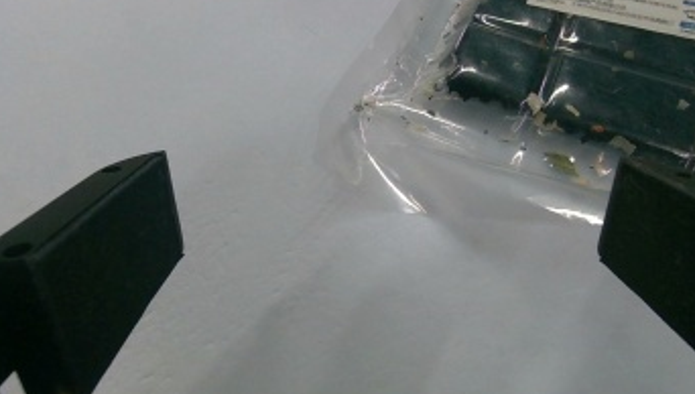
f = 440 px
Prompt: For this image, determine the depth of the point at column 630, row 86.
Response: 14.7 cm

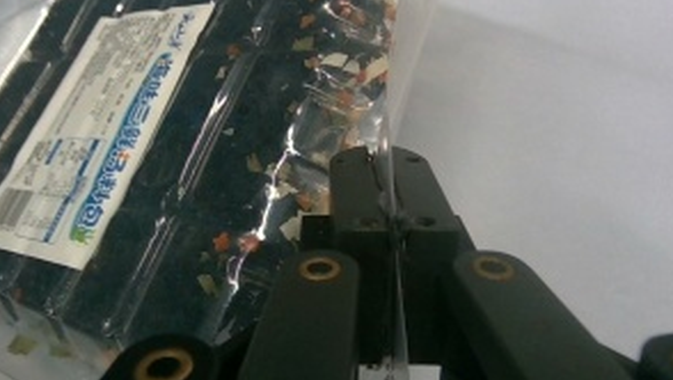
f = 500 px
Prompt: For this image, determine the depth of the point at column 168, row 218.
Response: 13.7 cm

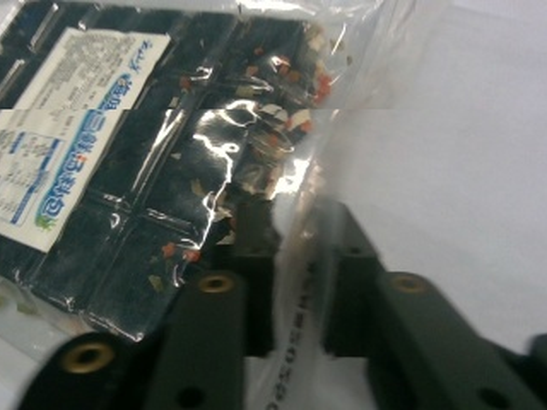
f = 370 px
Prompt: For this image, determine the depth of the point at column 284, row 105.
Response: 12.4 cm

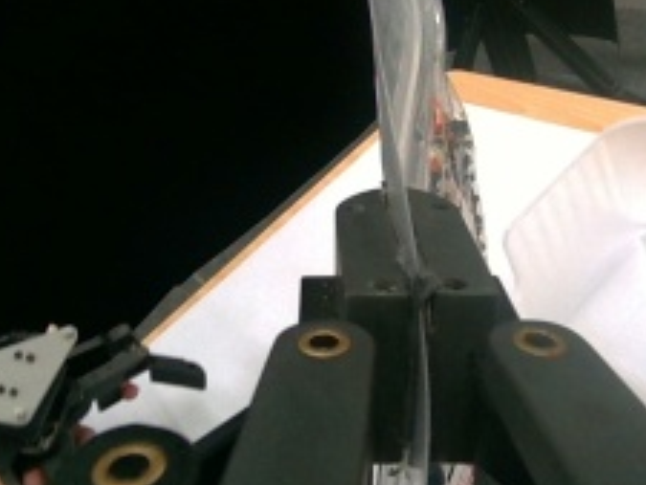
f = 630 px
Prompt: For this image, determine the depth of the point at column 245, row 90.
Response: 137.4 cm

